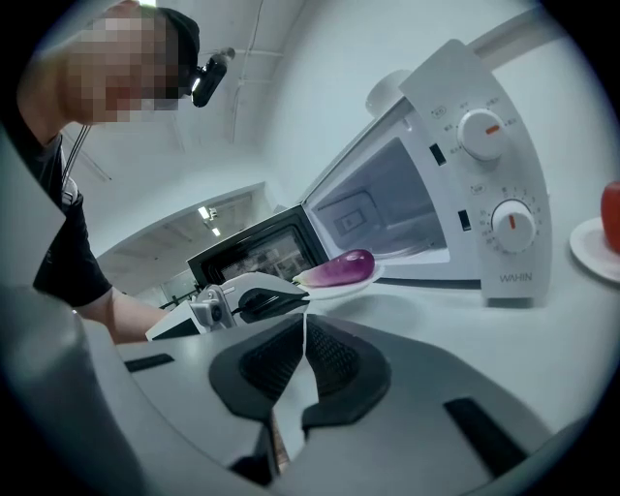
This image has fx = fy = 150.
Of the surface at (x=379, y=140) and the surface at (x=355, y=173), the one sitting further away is the surface at (x=355, y=173).
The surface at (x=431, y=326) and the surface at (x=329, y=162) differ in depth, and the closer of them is the surface at (x=431, y=326).
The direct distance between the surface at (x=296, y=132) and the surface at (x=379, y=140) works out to 190.8 cm.
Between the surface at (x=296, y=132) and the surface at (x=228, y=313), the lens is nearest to the surface at (x=228, y=313).
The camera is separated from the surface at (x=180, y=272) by 352.4 cm.
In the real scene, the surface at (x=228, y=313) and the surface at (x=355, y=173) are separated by 28.5 cm, point to point.
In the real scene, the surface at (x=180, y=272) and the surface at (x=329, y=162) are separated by 485.8 cm, point to point.
